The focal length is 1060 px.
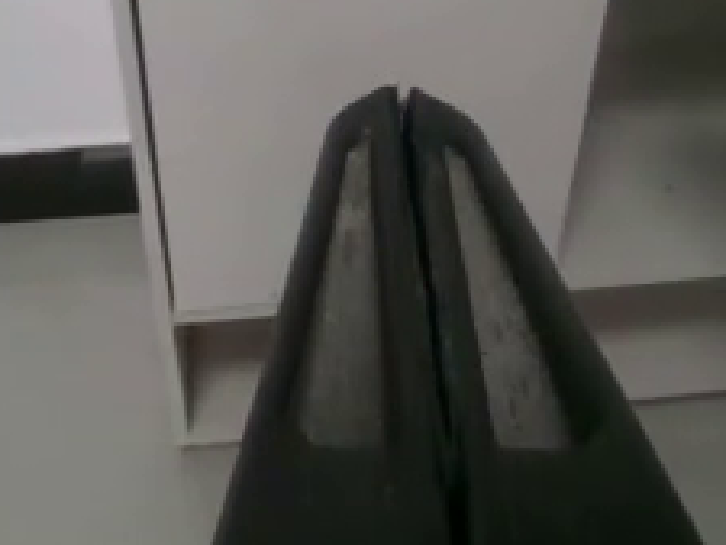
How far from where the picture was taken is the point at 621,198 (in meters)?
0.71

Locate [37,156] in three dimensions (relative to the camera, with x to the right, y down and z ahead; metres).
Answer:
(-0.255, -0.092, 0.804)

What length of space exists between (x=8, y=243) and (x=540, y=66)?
1.549 feet

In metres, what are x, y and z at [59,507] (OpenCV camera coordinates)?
(-0.196, 0.150, 0.685)

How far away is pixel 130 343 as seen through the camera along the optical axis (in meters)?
0.77

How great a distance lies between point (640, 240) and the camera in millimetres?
687

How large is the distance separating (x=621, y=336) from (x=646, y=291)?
49 mm

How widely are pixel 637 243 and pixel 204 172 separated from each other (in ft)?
0.98

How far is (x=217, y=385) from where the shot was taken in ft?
2.37

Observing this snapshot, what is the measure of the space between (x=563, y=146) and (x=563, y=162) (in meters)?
0.01

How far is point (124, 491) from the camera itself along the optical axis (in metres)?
0.69

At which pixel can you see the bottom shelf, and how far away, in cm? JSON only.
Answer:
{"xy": [705, 208], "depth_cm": 70.9}

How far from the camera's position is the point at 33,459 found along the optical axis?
705 mm

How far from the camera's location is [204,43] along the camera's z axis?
48.5 centimetres

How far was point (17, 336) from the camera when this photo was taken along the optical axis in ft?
2.51
